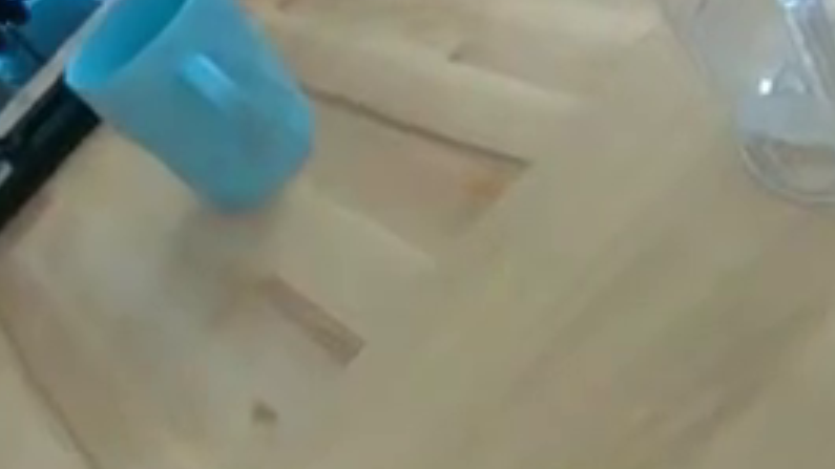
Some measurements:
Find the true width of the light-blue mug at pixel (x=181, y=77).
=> ~3.0 in
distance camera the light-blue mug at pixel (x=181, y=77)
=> ~18.1 in
